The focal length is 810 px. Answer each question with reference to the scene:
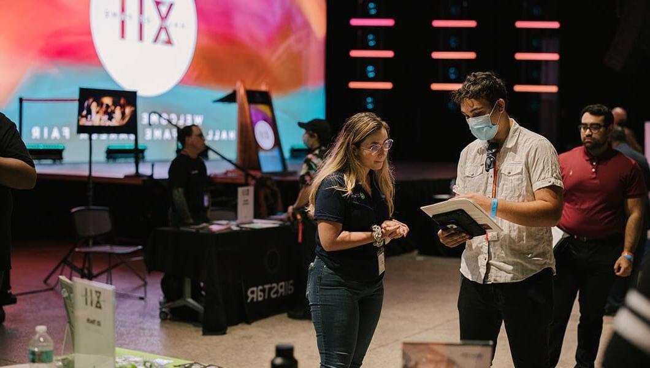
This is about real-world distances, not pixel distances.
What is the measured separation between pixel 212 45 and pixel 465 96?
9.48m

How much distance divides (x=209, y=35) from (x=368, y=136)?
929 centimetres

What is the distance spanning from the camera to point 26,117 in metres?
9.36

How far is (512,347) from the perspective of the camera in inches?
120

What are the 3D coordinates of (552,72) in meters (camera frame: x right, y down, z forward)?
(4.51, -2.21, 16.00)

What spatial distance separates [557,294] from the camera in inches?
171

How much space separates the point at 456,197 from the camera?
9.75 ft

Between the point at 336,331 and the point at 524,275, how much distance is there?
0.72m

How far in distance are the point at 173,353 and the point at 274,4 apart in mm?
9260

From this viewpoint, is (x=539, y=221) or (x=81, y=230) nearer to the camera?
(x=539, y=221)

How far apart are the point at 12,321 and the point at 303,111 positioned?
9.15m

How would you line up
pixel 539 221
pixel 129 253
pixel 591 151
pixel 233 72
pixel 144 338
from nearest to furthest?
pixel 539 221
pixel 591 151
pixel 144 338
pixel 129 253
pixel 233 72

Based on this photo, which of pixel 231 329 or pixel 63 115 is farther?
pixel 63 115

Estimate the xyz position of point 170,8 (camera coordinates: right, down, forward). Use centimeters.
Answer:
(-210, -238, 1098)

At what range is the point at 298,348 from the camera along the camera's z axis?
17.7 feet

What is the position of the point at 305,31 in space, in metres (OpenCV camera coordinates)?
(-0.35, -2.76, 14.66)

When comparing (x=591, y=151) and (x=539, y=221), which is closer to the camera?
(x=539, y=221)

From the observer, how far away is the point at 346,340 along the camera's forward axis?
2990 mm

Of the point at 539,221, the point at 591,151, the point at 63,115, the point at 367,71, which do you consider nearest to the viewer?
the point at 539,221

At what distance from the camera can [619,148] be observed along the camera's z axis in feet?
19.2

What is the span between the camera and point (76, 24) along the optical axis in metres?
9.87

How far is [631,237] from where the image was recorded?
13.9 feet

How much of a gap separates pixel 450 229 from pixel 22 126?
7.42m
